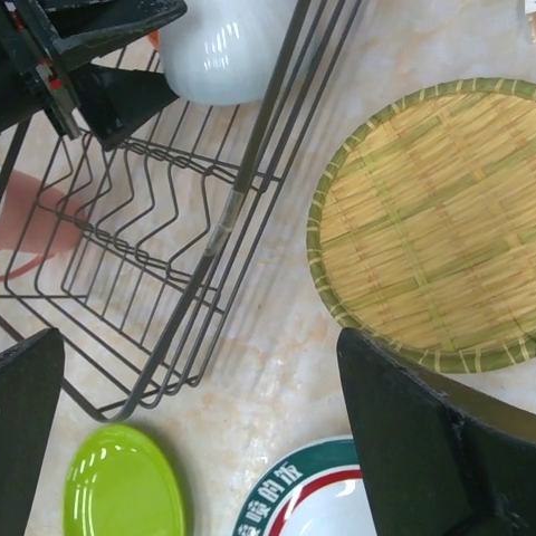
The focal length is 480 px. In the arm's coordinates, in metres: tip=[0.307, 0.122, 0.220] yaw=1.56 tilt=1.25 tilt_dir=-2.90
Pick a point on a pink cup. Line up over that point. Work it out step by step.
Pink cup: pixel (10, 228)
Spot straight below the gripper: (400, 379)
Offset right in the picture: about -0.318 m
Offset up in the picture: about 0.149 m
Picture right, in the arm's axes = (cos(yaw), sin(yaw)) = (cos(1.56), sin(1.56)) = (0.011, 1.000)
Picture up, in the arm's axes = (-sin(yaw), cos(yaw)) = (-1.000, 0.011)
Move = offset right * picture right + offset up * picture up = -0.318 * (0.011, 1.000) + 0.149 * (-1.000, 0.011) = (-0.152, -0.316) m
New position = tip + move = (0.307, 0.122) + (-0.152, -0.316) = (0.155, -0.194) m
Distance to move = sqrt((-0.152)^2 + (-0.316)^2) = 0.351 m
Lined up already (within 0.02 m)? 0.351 >= 0.02, so no
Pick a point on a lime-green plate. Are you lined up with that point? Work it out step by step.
Lime-green plate: pixel (123, 491)
Spot straight below the gripper: (400, 379)
Offset right in the picture: about -0.249 m
Offset up in the picture: about -0.087 m
Picture right, in the arm's axes = (cos(yaw), sin(yaw)) = (cos(1.56), sin(1.56)) = (0.011, 1.000)
Picture up, in the arm's axes = (-sin(yaw), cos(yaw)) = (-1.000, 0.011)
Move = offset right * picture right + offset up * picture up = -0.249 * (0.011, 1.000) + (-0.087) * (-1.000, 0.011) = (0.084, -0.250) m
New position = tip + move = (0.307, 0.122) + (0.084, -0.250) = (0.391, -0.128) m
Distance to move = sqrt(0.084^2 + (-0.250)^2) = 0.264 m
Lined up (within 0.02 m)? 0.264 >= 0.02, so no
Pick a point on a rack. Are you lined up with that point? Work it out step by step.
Rack: pixel (175, 194)
Spot straight below the gripper: (400, 379)
Offset right in the picture: about -0.187 m
Offset up in the picture: about 0.180 m
Picture right, in the arm's axes = (cos(yaw), sin(yaw)) = (cos(1.56), sin(1.56)) = (0.011, 1.000)
Picture up, in the arm's axes = (-sin(yaw), cos(yaw)) = (-1.000, 0.011)
Move = offset right * picture right + offset up * picture up = -0.187 * (0.011, 1.000) + 0.180 * (-1.000, 0.011) = (-0.182, -0.185) m
New position = tip + move = (0.307, 0.122) + (-0.182, -0.185) = (0.125, -0.063) m
Distance to move = sqrt((-0.182)^2 + (-0.185)^2) = 0.260 m
Lined up (within 0.02 m)? 0.260 >= 0.02, so no
